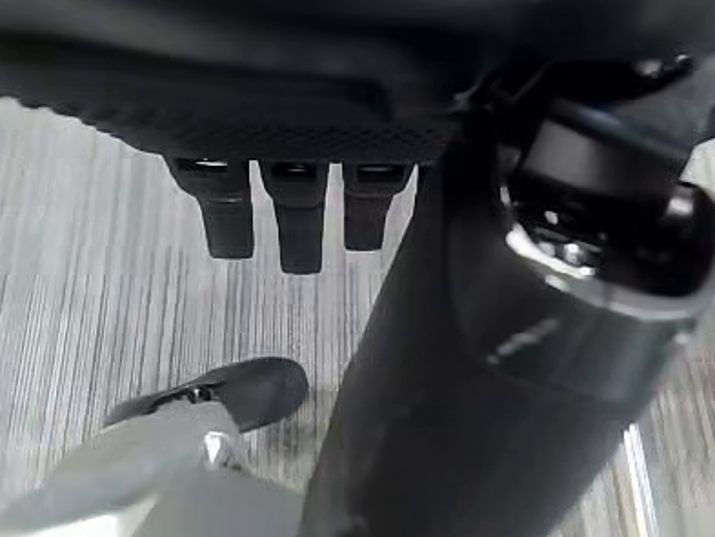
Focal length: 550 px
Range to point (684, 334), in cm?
6.7 cm.
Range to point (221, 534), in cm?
19.3 cm.
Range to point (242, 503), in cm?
20.1 cm.
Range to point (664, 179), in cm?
6.7 cm.
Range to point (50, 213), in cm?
64.7 cm.
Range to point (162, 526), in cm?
21.2 cm.
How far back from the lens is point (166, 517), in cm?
21.5 cm.
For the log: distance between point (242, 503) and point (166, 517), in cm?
3.6 cm.
